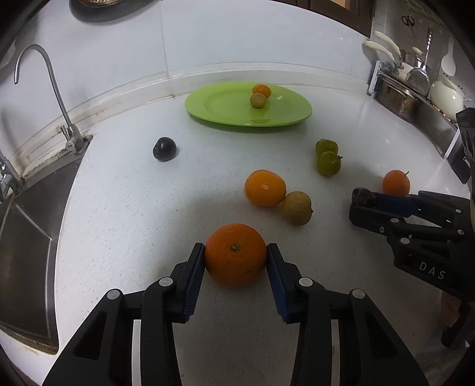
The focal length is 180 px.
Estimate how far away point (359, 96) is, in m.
0.45
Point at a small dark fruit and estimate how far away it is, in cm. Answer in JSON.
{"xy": [165, 146], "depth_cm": 18.7}
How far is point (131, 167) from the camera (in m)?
0.20
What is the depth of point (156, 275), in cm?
12.2
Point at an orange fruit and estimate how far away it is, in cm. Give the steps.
Location: (234, 251)
Opposite edges: (204, 255), (266, 255)
Apparent span = 266 − 204 = 62 px
Physical span ≈ 3.6 cm
Distance from the camera = focal length × physical span / apparent span = 180 × 3.6 / 62 = 10.5 cm
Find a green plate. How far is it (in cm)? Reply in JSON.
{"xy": [223, 102], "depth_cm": 29.6}
